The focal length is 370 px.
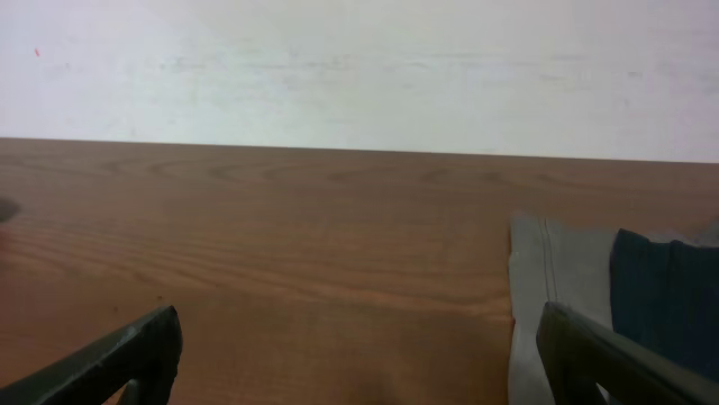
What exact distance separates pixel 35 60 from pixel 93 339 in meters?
0.611

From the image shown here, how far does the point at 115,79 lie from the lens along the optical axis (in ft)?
2.073

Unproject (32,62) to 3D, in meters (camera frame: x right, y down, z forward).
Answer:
(-0.580, -0.248, 0.646)

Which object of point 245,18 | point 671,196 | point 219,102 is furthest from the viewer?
point 219,102

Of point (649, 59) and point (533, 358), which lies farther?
point (649, 59)

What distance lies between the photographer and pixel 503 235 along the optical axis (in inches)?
15.86

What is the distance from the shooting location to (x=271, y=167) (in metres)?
0.575

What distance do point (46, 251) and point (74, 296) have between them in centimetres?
10.6

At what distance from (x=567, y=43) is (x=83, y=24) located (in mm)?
741

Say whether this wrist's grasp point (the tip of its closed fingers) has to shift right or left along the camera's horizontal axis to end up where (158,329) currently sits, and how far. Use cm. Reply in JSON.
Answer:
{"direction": "left", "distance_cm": 4.7}

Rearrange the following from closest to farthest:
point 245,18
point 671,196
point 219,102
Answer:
point 671,196 < point 245,18 < point 219,102

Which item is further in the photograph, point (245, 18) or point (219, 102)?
point (219, 102)

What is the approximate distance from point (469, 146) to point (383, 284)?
0.318 meters

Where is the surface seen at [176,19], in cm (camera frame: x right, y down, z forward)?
(-27.8, -28.0, 55.9)

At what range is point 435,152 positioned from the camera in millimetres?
588

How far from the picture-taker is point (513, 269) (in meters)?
0.351

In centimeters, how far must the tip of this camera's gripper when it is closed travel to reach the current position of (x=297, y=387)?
19.8

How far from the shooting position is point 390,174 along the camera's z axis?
0.537m

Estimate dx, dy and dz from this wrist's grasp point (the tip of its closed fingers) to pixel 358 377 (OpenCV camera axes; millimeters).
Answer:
(2, 94, 171)

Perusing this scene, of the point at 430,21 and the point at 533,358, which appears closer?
the point at 533,358

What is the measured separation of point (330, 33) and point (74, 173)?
0.470 m

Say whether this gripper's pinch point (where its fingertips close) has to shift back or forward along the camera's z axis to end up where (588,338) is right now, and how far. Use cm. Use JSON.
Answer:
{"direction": "back", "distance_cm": 1.9}

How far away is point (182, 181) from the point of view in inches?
21.45

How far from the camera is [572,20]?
1.523ft

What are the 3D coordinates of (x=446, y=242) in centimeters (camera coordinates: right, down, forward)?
(9.8, 4.5, 39.7)

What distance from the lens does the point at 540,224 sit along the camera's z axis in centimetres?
40.9

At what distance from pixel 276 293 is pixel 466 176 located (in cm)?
32.3
